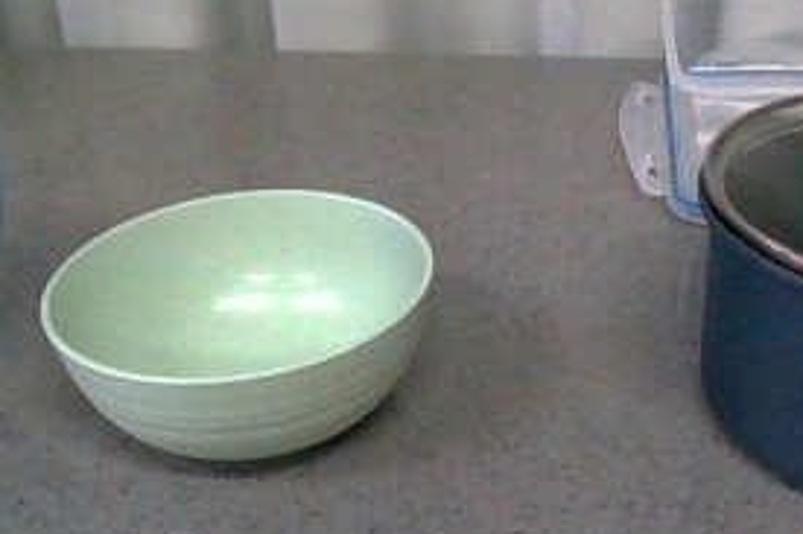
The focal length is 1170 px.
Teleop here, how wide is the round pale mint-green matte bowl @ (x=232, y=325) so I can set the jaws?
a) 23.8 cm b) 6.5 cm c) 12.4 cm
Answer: c
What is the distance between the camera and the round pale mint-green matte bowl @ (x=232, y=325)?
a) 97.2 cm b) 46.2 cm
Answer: b
